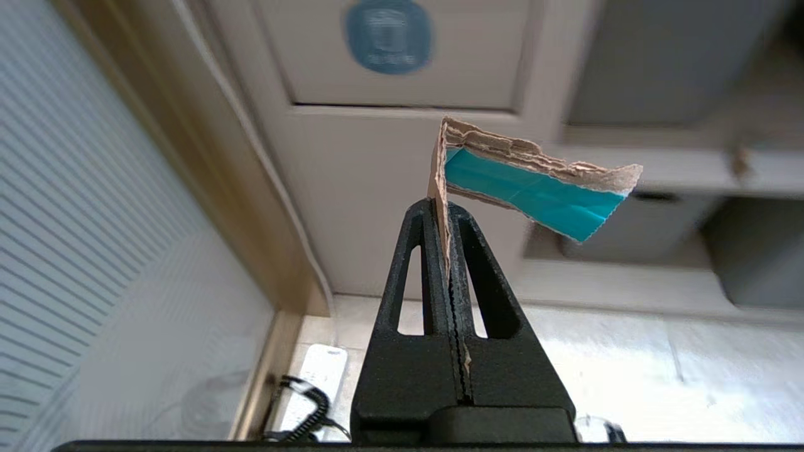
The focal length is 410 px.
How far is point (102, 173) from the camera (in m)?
0.439
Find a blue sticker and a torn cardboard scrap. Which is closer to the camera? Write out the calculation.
Blue sticker: at (386, 24), depth ≈ 45.4 cm
Torn cardboard scrap: at (495, 168), depth ≈ 11.6 cm
Compare the depths: 11.6 < 45.4
Closer: torn cardboard scrap
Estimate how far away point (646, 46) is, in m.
0.547
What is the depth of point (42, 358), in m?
0.397
